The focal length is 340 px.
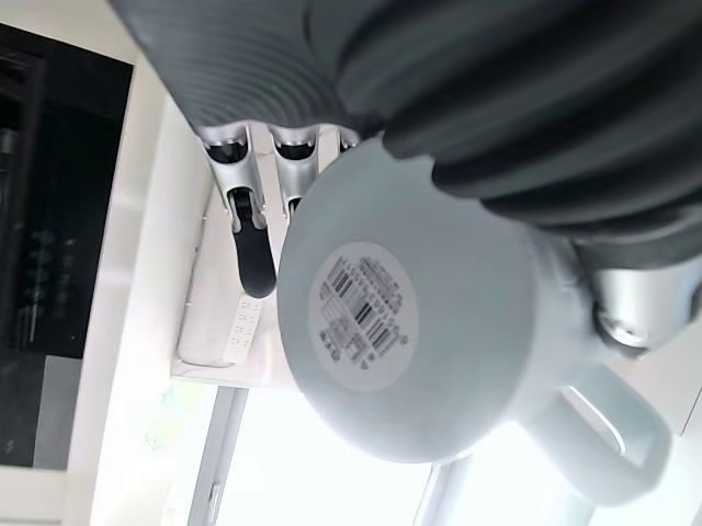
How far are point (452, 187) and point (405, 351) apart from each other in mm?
41

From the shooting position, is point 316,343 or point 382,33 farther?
point 316,343

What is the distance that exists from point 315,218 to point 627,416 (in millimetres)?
104

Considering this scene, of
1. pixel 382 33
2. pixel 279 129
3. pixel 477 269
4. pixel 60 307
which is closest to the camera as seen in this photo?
pixel 382 33

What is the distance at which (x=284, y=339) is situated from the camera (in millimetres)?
111

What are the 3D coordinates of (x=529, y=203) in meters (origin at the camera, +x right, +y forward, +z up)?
(0.032, 0.063, 0.015)

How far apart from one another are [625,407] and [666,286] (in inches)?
1.87

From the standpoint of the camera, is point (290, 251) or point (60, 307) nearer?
point (290, 251)

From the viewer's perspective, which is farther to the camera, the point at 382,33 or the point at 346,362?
the point at 346,362

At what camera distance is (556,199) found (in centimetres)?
6.0

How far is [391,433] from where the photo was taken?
0.085 metres

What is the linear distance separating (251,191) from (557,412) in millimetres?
122

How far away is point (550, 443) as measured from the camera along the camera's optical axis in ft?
0.287

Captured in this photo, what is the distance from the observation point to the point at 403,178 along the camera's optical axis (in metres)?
0.081

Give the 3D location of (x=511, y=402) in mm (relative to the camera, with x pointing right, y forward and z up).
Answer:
(33, 72, -25)

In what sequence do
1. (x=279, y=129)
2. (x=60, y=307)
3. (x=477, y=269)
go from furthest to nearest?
(x=60, y=307) > (x=279, y=129) > (x=477, y=269)

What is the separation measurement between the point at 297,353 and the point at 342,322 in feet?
0.071

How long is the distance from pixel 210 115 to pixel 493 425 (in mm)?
98

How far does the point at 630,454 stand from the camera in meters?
0.089

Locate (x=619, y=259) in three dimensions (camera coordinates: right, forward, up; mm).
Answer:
(52, 67, 5)

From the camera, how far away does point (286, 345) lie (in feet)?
0.362

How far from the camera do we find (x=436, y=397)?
0.080m

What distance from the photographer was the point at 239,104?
78mm
